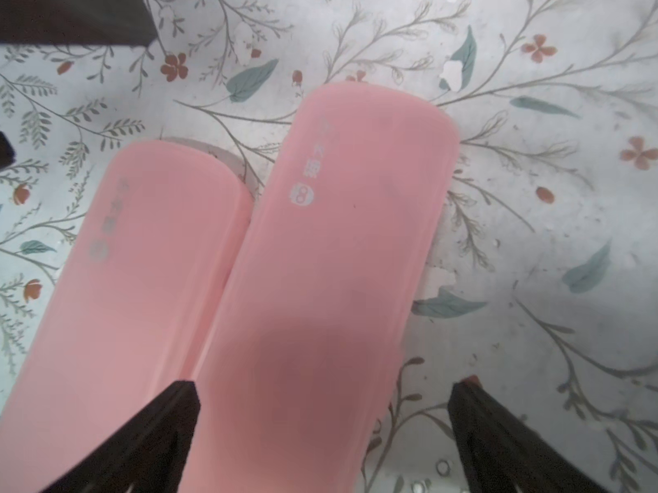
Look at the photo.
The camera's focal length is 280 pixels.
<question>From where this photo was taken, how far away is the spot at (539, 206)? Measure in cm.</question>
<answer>Approximately 12.6 cm</answer>
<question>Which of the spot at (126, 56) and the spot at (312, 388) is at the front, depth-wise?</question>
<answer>The spot at (312, 388)</answer>
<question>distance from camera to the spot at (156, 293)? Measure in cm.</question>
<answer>Approximately 12.4 cm</answer>
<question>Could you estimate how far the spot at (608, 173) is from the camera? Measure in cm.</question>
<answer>Approximately 12.5 cm</answer>
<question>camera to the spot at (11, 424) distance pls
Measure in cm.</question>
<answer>Approximately 12.3 cm</answer>
